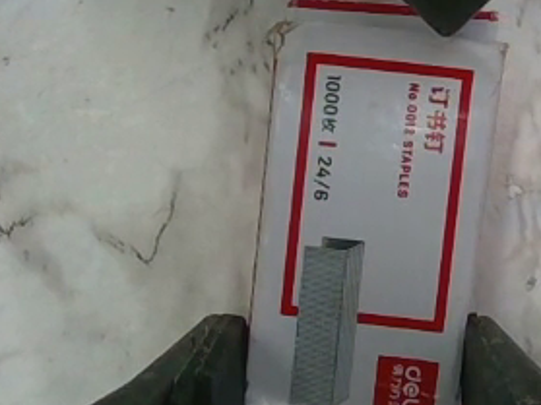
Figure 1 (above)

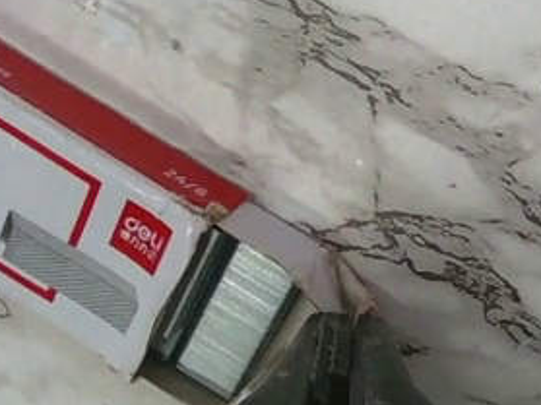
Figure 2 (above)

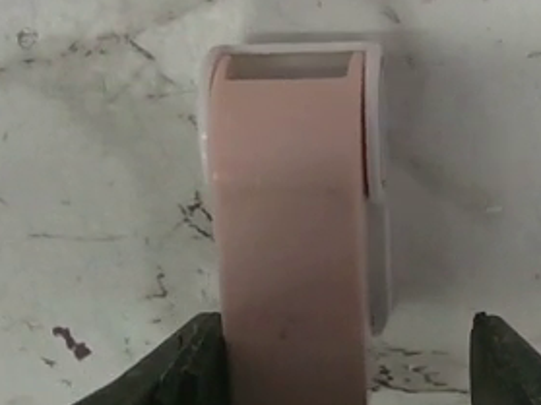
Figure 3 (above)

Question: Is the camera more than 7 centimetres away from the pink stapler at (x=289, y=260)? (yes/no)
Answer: Yes

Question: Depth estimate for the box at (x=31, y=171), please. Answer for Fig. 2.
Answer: Approx. 15.0 centimetres

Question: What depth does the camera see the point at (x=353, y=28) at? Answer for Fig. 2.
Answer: Approx. 13.8 centimetres

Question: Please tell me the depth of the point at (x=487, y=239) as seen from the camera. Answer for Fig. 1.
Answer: Approx. 14.9 centimetres

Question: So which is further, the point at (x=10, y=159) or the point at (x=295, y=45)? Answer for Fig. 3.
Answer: The point at (x=10, y=159)

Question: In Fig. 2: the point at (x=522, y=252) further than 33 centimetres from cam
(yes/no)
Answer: No

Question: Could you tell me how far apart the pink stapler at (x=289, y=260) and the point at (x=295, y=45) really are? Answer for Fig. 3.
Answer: Approx. 3.7 centimetres

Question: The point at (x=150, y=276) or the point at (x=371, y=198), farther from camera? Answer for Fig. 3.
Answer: The point at (x=150, y=276)

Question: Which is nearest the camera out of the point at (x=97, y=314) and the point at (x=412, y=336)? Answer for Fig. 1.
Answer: The point at (x=412, y=336)

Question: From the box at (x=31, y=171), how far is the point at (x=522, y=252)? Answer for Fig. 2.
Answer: Approx. 8.5 centimetres

